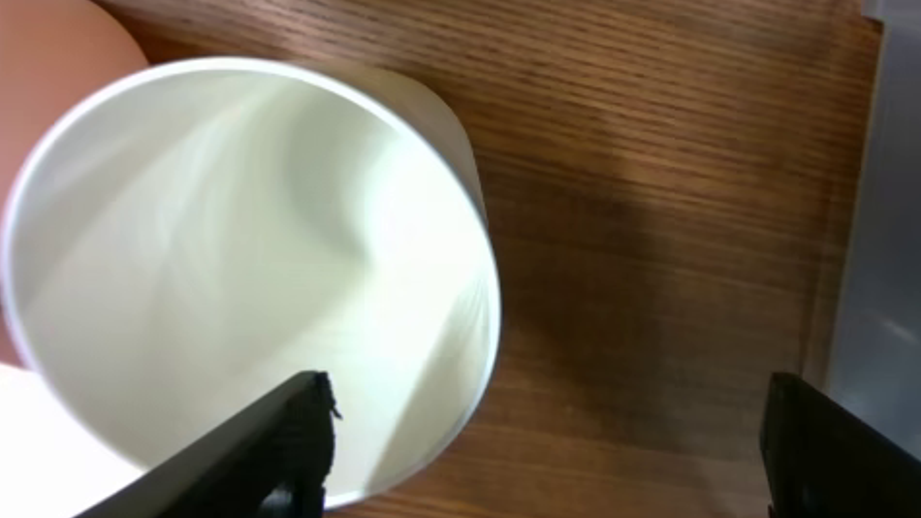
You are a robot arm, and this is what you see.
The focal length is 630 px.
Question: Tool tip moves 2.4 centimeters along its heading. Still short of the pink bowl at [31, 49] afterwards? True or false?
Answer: true

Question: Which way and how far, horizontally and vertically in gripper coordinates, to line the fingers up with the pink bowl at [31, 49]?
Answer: The gripper should go 10.6 centimeters to the left and 4.0 centimeters up.

